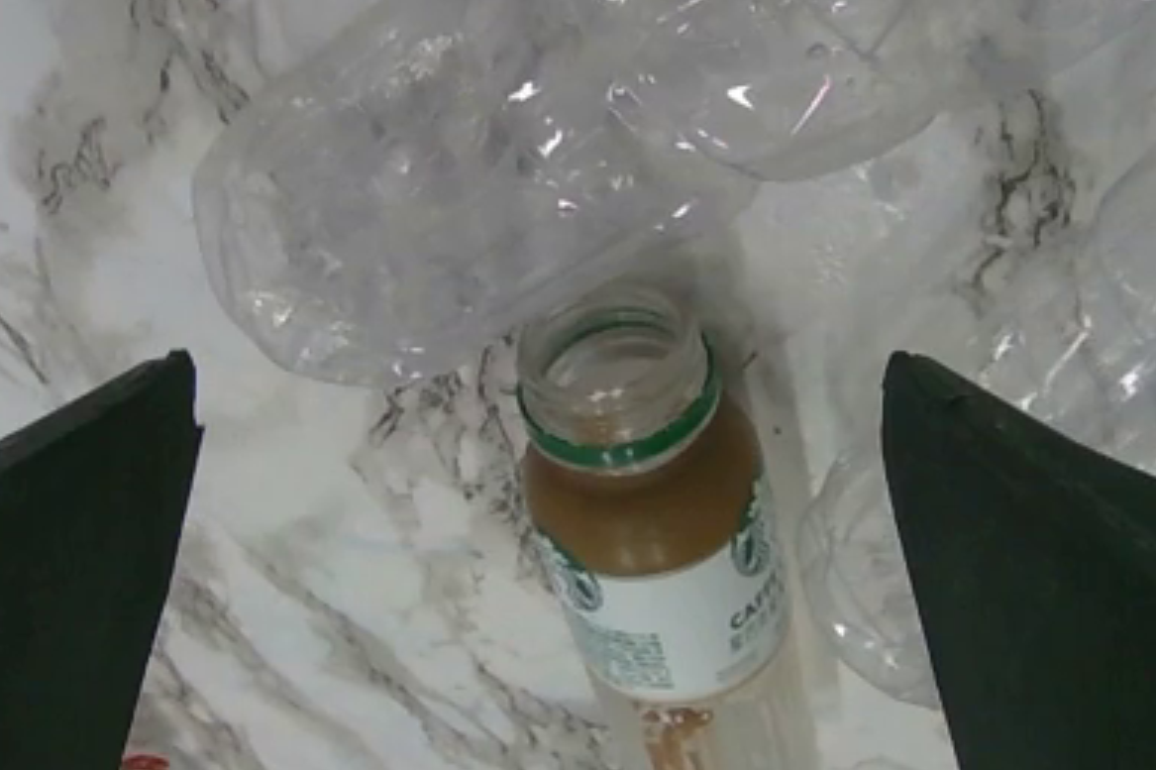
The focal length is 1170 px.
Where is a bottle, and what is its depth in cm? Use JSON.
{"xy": [643, 468], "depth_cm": 22.5}
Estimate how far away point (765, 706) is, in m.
0.27
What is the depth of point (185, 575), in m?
0.40
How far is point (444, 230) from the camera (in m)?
0.26
